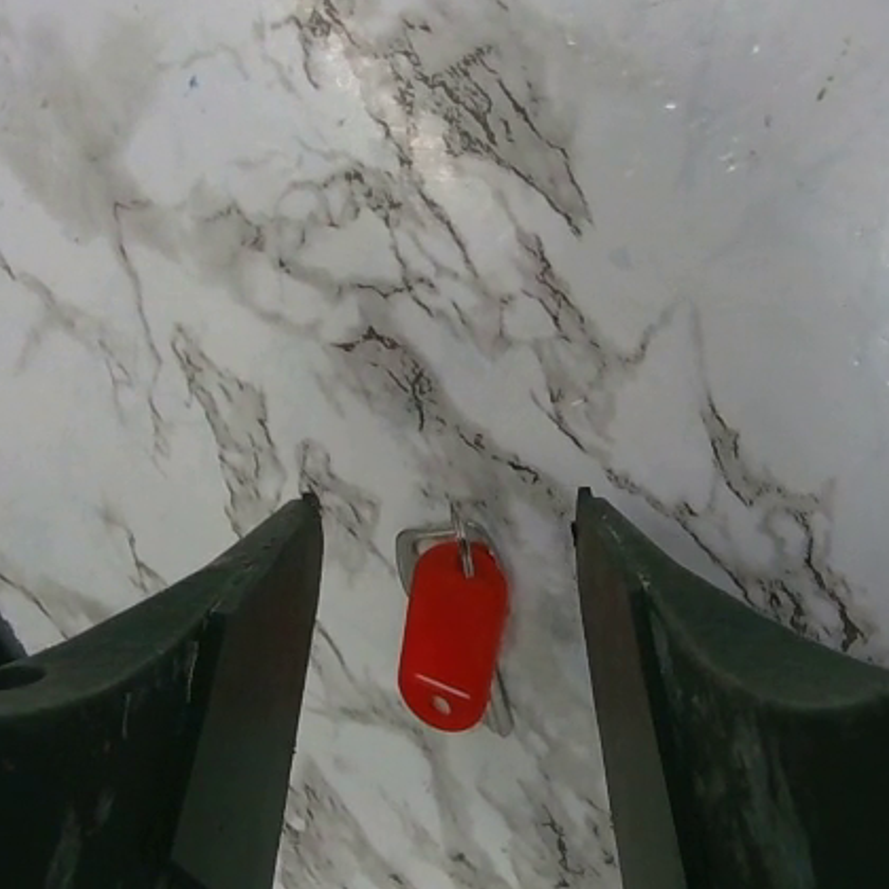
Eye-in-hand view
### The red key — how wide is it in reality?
approximately 21 millimetres

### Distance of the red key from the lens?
approximately 179 millimetres

